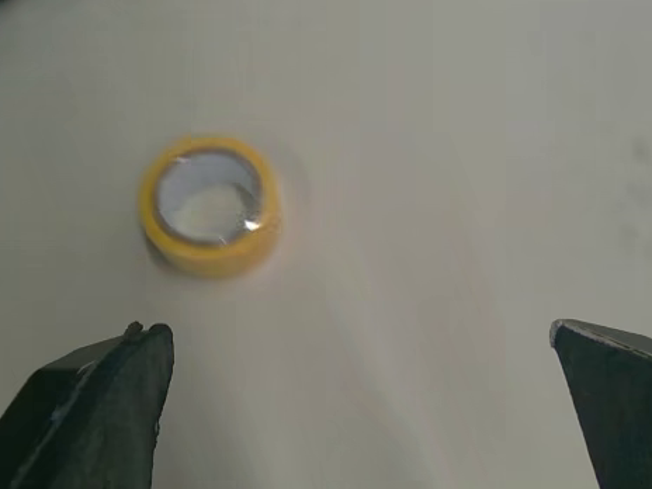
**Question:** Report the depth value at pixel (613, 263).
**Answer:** Approximately 7.4 in.

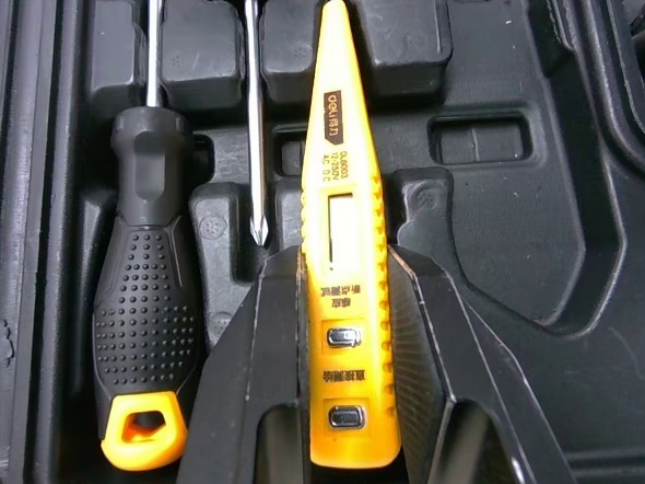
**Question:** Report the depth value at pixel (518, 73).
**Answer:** Approximately 4.5 in.

